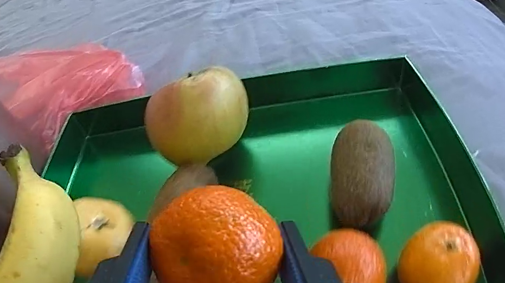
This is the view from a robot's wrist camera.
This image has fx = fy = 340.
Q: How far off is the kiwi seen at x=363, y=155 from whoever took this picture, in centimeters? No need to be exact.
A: Measured from the camera, the kiwi seen at x=363, y=155 is 18 cm away.
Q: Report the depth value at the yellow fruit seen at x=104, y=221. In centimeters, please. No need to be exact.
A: From where the picture was taken, the yellow fruit seen at x=104, y=221 is about 18 cm away.
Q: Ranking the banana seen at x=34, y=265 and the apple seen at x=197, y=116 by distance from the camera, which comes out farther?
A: Between the banana seen at x=34, y=265 and the apple seen at x=197, y=116, the one lying at greater depth is the apple.
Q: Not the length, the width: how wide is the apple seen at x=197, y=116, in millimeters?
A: The real-world width of the apple seen at x=197, y=116 is close to 71 mm.
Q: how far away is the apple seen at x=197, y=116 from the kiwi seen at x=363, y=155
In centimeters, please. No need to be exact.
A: The kiwi seen at x=363, y=155 and the apple seen at x=197, y=116 are 10 cm apart.
